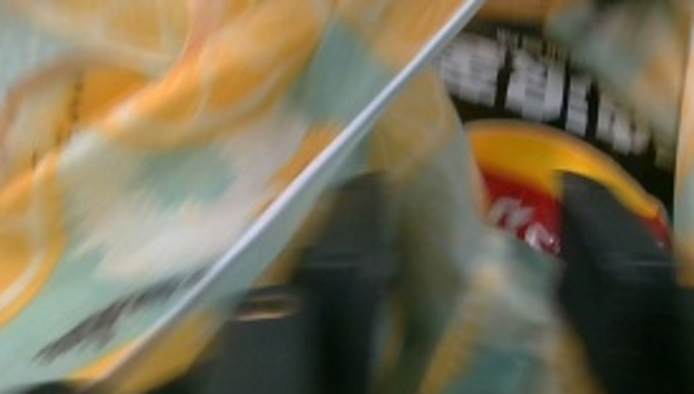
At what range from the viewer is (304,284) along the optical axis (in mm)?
72

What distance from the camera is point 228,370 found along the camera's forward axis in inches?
2.30

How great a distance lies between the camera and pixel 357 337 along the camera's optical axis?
0.07 m

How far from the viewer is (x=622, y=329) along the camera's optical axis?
66 millimetres

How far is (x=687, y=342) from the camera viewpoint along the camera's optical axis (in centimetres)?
5.9

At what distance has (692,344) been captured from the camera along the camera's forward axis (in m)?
0.06

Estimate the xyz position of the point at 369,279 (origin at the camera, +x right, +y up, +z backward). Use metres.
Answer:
(0.003, -0.010, -0.071)

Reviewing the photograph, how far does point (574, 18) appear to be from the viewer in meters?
0.16

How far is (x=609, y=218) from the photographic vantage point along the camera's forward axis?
0.08 metres

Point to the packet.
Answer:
(526,183)

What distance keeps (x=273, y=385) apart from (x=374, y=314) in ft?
0.06

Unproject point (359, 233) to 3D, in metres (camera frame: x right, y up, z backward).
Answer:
(0.002, -0.005, -0.079)
